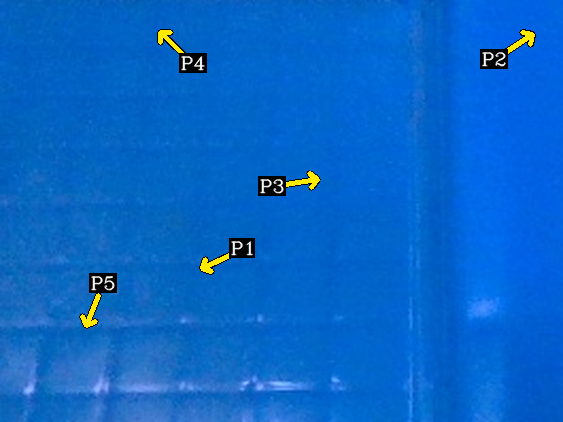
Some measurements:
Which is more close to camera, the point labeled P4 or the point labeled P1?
The point labeled P1

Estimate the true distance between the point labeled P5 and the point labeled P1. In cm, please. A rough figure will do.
4 cm

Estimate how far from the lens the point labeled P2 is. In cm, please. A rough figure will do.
9 cm

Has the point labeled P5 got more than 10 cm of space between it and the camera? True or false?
True

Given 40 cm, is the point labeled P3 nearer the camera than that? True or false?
True

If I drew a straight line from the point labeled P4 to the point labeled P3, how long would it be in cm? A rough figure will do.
8 cm

